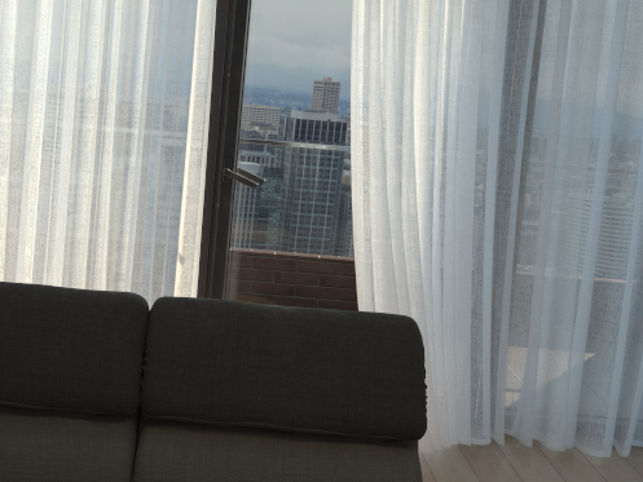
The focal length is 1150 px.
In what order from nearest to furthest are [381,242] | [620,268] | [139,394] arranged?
[139,394] → [381,242] → [620,268]

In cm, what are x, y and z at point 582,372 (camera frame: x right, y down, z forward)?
(96, 48, 441)

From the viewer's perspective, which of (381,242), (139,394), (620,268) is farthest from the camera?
(620,268)

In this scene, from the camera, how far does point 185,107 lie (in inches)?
167

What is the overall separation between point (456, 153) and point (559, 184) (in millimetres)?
446

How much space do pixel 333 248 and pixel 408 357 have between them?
6.53 ft

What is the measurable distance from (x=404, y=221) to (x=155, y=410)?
1744mm

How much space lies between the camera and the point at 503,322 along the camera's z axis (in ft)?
14.1

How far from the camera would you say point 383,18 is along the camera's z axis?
4.13m

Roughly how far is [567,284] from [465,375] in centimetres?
50

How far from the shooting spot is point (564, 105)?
4.30 metres

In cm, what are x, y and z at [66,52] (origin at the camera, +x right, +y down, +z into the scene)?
(-94, -70, 417)

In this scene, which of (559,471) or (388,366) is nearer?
(388,366)

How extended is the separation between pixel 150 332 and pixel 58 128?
1779 millimetres

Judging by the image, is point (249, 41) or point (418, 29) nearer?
point (418, 29)

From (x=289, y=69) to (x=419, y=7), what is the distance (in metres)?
0.66

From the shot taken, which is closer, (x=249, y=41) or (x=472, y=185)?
(x=472, y=185)

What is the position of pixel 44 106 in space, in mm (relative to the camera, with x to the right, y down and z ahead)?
(-1003, -488, 4077)

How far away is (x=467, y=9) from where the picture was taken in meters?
4.13

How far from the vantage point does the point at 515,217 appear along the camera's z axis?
426 centimetres

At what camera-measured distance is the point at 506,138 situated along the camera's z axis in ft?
13.9

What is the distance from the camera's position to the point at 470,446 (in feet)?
14.3

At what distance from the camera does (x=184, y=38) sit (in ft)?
13.5
